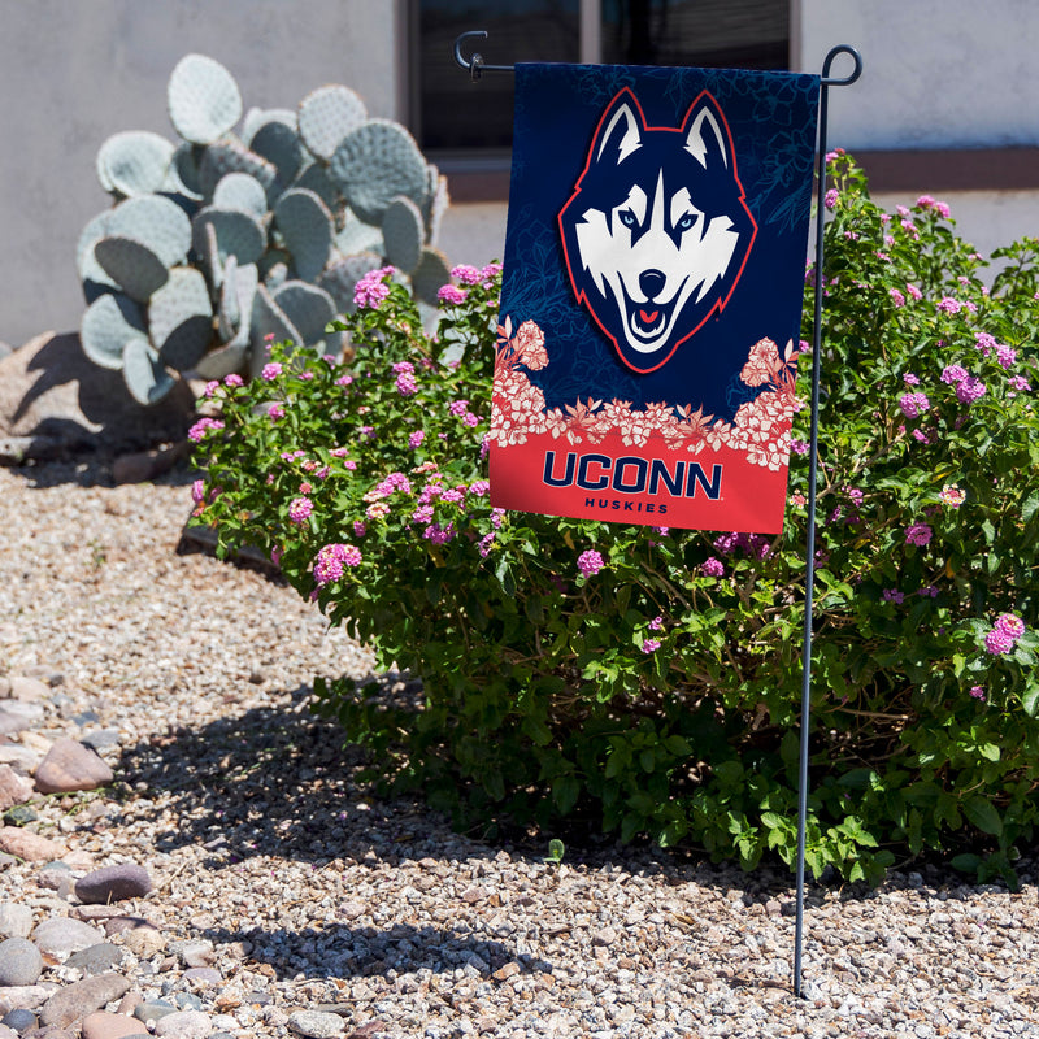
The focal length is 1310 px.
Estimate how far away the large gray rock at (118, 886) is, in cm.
321.5
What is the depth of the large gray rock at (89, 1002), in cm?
273.4
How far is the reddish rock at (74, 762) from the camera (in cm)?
386.9
